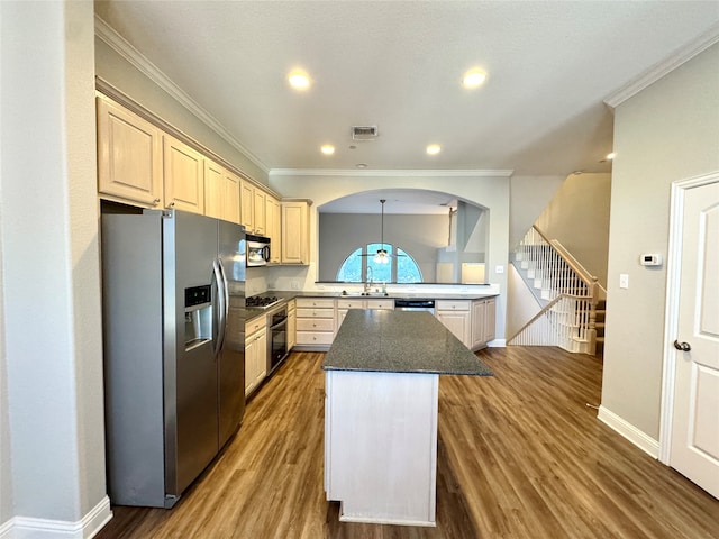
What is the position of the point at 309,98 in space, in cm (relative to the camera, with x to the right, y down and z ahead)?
(-44, -151, 261)

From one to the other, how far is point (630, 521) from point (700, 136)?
2.43 meters

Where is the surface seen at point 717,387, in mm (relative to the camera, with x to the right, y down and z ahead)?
(2249, 745, 1855)

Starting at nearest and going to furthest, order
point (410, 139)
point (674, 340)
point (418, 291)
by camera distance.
point (674, 340) < point (410, 139) < point (418, 291)

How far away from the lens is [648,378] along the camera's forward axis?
2.31m

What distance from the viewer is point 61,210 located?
1414 millimetres

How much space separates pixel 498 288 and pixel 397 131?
3.17m

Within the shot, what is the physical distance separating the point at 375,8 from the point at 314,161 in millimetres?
2813

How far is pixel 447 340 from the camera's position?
202 cm

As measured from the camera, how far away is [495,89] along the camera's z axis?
8.09ft

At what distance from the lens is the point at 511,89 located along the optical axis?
2463mm

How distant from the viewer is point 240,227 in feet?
8.12

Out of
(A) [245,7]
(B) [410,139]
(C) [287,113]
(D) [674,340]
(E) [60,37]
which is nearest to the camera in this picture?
(E) [60,37]

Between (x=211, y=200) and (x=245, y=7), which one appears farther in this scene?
(x=211, y=200)

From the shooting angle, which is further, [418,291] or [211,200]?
[418,291]

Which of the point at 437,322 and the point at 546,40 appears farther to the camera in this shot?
the point at 437,322

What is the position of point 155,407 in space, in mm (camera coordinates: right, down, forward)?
(-1168, 788, 1690)

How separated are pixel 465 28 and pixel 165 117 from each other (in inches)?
93.1

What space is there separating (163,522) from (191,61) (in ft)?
9.71

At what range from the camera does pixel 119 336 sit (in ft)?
5.53

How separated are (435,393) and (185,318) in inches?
60.9

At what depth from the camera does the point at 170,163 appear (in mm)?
2154

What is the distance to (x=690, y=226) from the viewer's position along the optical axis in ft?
6.59
